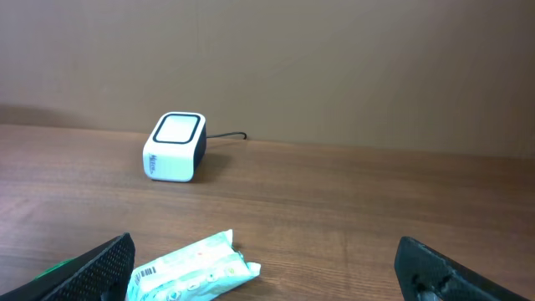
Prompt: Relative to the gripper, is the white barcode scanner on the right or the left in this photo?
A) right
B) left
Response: B) left

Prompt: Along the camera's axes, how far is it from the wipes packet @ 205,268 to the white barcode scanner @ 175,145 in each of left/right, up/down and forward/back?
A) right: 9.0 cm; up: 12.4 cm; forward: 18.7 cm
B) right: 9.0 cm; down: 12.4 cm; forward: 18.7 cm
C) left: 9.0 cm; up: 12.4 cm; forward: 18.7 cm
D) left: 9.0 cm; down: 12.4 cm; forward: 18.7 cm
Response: C) left: 9.0 cm; up: 12.4 cm; forward: 18.7 cm

